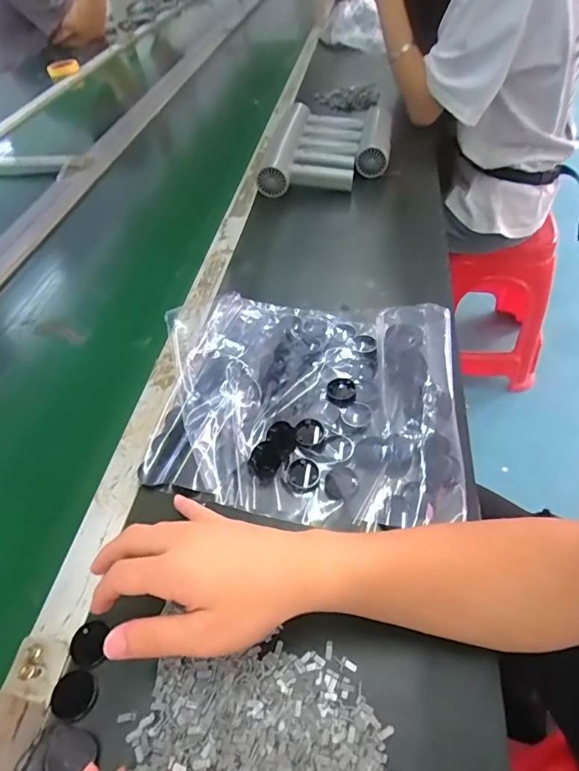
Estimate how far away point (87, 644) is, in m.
0.348
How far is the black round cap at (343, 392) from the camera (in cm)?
48.8
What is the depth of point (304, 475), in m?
0.428
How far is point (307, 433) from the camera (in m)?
0.453
